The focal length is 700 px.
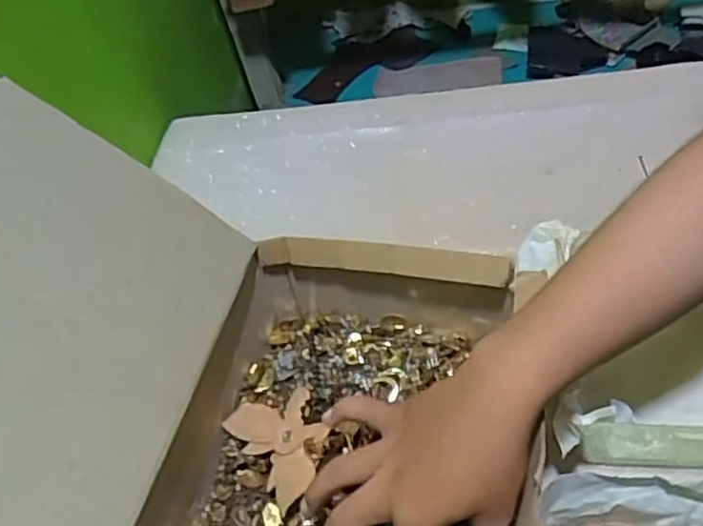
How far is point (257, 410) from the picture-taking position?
50.0 cm

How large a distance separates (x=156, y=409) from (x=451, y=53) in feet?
2.653

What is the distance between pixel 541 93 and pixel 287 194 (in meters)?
0.289

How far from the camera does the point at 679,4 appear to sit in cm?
102.2

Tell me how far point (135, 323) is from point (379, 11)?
0.862 meters

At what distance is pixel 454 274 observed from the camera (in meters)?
0.469

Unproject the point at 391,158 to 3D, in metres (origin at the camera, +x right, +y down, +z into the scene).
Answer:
(0.042, -0.107, 0.710)

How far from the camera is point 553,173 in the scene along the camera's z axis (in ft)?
2.168

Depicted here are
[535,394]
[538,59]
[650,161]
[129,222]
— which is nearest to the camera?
[535,394]

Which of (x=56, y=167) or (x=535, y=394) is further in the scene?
(x=56, y=167)

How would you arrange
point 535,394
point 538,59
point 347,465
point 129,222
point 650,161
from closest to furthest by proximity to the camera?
point 535,394
point 347,465
point 129,222
point 650,161
point 538,59

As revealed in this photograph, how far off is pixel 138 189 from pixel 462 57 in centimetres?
71.7

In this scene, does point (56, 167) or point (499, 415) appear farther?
point (56, 167)

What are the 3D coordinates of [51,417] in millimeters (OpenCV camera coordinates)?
(-149, 77, 377)

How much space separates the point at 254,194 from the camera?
70.2cm

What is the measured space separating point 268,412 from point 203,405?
2.14 inches

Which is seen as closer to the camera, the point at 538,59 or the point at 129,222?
the point at 129,222

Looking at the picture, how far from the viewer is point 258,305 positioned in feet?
1.792

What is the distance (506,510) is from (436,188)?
37.2 centimetres

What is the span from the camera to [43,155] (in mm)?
429

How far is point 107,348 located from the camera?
0.409m

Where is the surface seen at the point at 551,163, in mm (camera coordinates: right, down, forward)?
(197, -98, 667)

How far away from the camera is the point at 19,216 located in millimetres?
411
